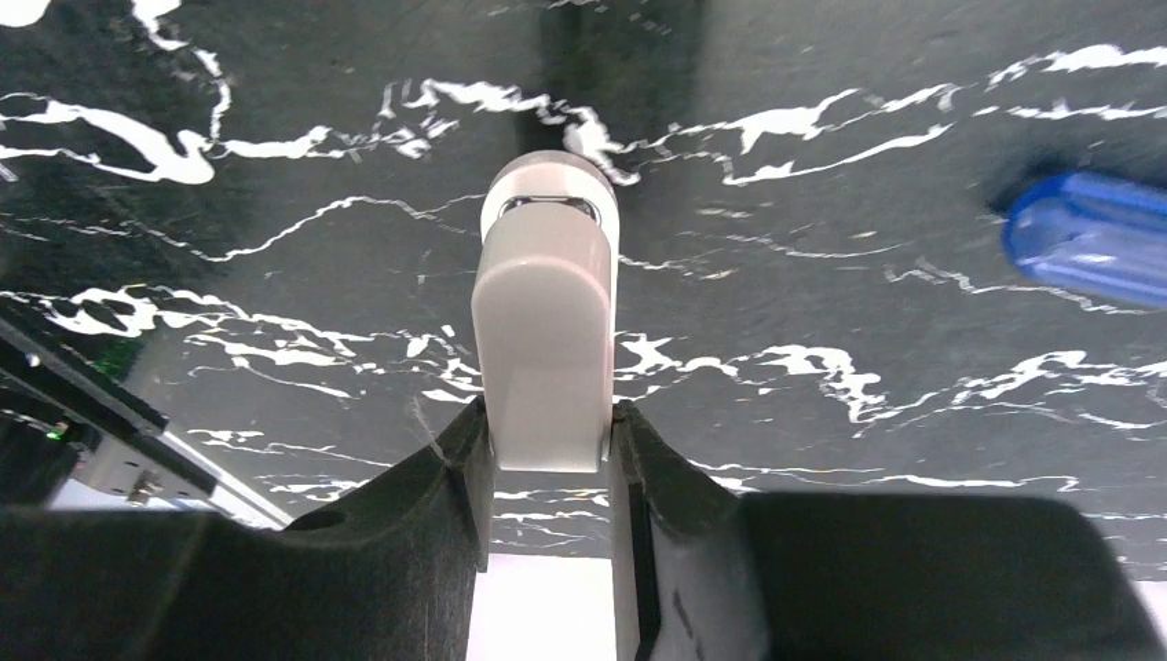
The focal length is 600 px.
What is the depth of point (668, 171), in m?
0.133
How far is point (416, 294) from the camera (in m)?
0.175
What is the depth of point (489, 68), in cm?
11.5
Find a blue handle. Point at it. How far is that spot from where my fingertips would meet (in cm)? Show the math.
Where the fingertips would meet: pixel (553, 407), depth ≈ 14.9 cm
Blue handle: pixel (1083, 237), depth ≈ 11.9 cm
Ahead = object depth − fingertip depth = 11.9 − 14.9 = -3.0 cm
Right of the fingertips ≈ 10.9 cm
Down from the fingertips ≈ -3.8 cm
Total distance = √(ahead² + right² + down²) = √((-3.0)² + 10.9² + (-3.8)²) = 11.9 cm
